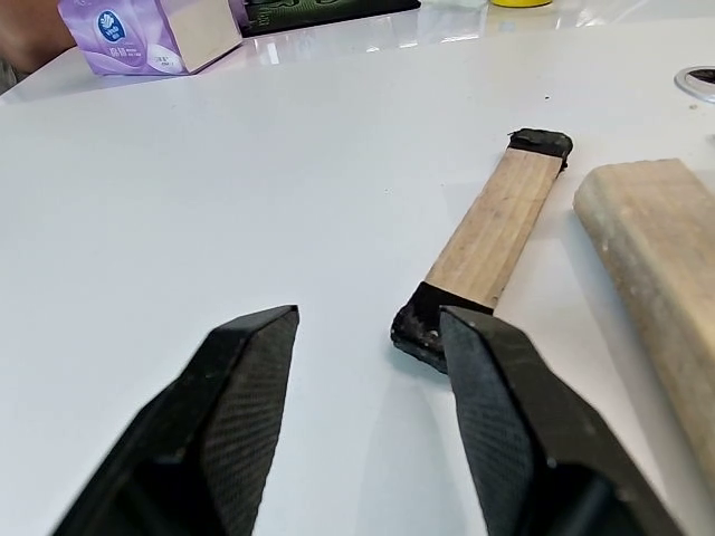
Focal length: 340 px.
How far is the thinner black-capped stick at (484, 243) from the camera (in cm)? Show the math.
Real size ≈ 2.6 cm
Endpoints: (458, 226), (515, 263)
Size in the image = √((515 − 458)² + (263 − 226)²) = 68 px
Depth = focal length × real size ÷ size in the image = 340 × 2.6 ÷ 68 = 13.0 cm
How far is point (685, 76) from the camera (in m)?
0.22
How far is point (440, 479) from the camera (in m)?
0.09
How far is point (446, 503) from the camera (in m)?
0.09
